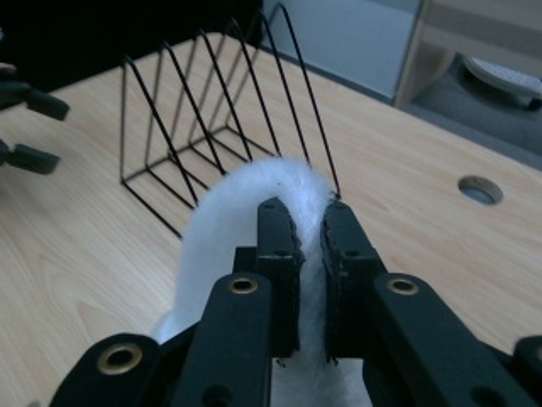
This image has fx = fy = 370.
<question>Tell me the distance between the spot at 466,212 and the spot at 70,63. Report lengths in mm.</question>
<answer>about 1521 mm</answer>
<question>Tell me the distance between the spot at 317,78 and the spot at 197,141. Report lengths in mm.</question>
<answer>about 242 mm</answer>
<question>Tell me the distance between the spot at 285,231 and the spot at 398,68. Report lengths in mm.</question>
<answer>about 1540 mm</answer>
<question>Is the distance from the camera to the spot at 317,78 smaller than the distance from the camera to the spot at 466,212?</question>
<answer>no</answer>
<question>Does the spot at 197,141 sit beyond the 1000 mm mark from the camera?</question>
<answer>no</answer>
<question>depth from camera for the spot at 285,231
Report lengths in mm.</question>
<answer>about 89 mm</answer>
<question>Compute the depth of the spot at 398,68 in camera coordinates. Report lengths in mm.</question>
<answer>about 1443 mm</answer>
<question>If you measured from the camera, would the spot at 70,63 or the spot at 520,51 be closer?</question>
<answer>the spot at 520,51</answer>
